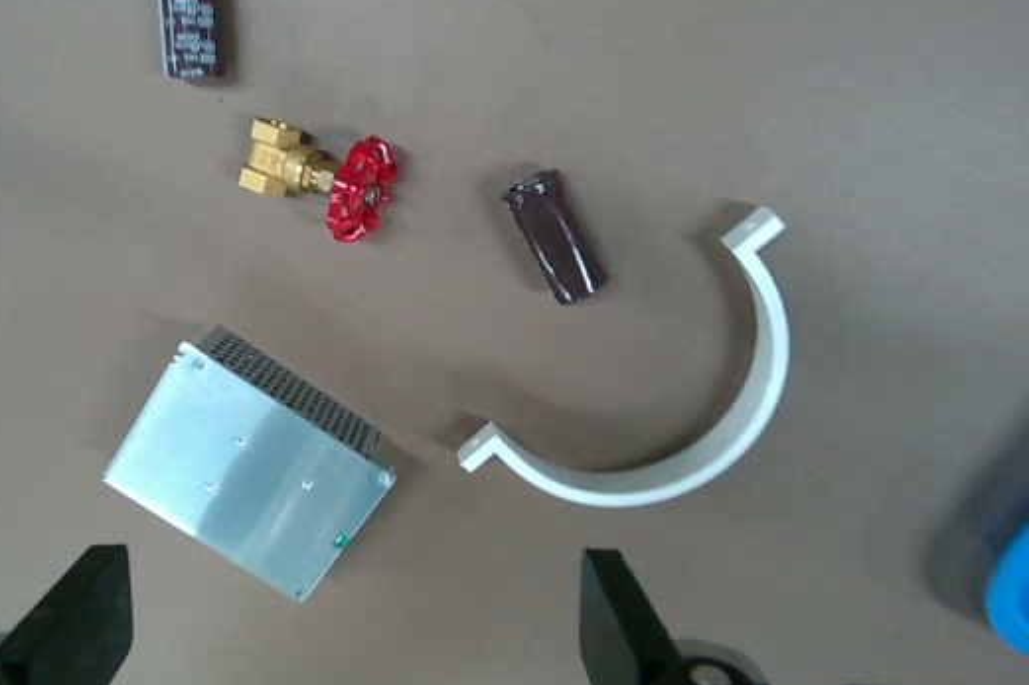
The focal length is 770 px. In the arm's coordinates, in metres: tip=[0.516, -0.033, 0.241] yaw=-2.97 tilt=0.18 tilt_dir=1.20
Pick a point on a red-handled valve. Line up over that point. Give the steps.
Red-handled valve: pixel (360, 188)
Where the gripper would land: (428, 303)
Offset right in the image ≈ -0.027 m
Offset up in the image ≈ 0.066 m
Image right, in the arm's axes = (cos(yaw), sin(yaw)) = (cos(-2.97), sin(-2.97)) = (-0.985, -0.171)
Image up, in the arm's axes = (-sin(yaw), cos(yaw)) = (0.171, -0.985)
Move = offset right * image right + offset up * image up = -0.027 * (-0.985, -0.171) + 0.066 * (0.171, -0.985) = (0.038, -0.060) m
New position = tip + move = (0.516, -0.033) + (0.038, -0.060) = (0.554, -0.093) m
Length of the move = sqrt(0.038^2 + (-0.060)^2) = 0.071 m
Lined up to begin with (within 0.02 m)? 0.071 >= 0.02, so no
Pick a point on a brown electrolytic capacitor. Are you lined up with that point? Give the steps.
Brown electrolytic capacitor: pixel (575, 273)
Where the gripper would land: (428, 303)
Offset right in the image ≈ 0.074 m
Offset up in the image ≈ 0.022 m
Image right, in the arm's axes = (cos(yaw), sin(yaw)) = (cos(-2.97), sin(-2.97)) = (-0.985, -0.171)
Image up, in the arm's axes = (-sin(yaw), cos(yaw)) = (0.171, -0.985)
Move = offset right * image right + offset up * image up = 0.074 * (-0.985, -0.171) + 0.022 * (0.171, -0.985) = (-0.069, -0.034) m
New position = tip + move = (0.516, -0.033) + (-0.069, -0.034) = (0.447, -0.067) m
Length of the move = sqrt((-0.069)^2 + (-0.034)^2) = 0.077 m
Lined up (within 0.02 m)? 0.077 >= 0.02, so no
